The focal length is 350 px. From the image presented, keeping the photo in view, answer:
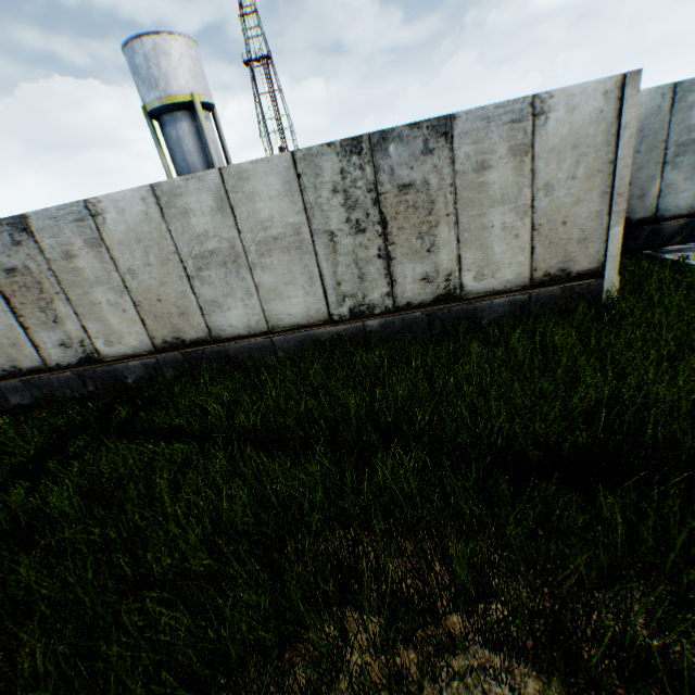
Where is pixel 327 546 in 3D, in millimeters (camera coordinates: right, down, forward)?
(-165, 1641, 2861)

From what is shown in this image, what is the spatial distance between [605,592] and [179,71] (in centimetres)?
2693

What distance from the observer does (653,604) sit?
7.38 ft

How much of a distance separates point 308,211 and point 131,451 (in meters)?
4.54

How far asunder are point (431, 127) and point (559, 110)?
1874 mm

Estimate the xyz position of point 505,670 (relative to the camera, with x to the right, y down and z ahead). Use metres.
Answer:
(1.02, 2.09, 2.24)

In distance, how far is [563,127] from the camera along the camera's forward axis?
5.23 m

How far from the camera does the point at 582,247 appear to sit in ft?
19.5

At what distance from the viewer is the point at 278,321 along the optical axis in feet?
22.0

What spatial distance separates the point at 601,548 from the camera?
262 cm

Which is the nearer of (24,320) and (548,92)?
(548,92)

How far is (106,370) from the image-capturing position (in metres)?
7.26

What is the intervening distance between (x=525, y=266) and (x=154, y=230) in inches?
257

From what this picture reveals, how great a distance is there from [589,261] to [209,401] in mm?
6961

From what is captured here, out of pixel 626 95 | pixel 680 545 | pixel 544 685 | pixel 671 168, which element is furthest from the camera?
pixel 671 168

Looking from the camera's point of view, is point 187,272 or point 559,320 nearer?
point 559,320

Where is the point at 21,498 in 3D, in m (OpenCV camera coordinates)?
(-4.02, 1.87, 4.28)

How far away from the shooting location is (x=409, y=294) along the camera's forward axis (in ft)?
21.0

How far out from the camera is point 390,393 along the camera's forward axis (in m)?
4.77

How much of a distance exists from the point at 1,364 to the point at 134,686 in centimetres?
791

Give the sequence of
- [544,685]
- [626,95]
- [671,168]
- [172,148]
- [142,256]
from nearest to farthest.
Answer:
[544,685]
[626,95]
[142,256]
[671,168]
[172,148]

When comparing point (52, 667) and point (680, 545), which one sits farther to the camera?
point (680, 545)

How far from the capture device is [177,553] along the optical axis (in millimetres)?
3086
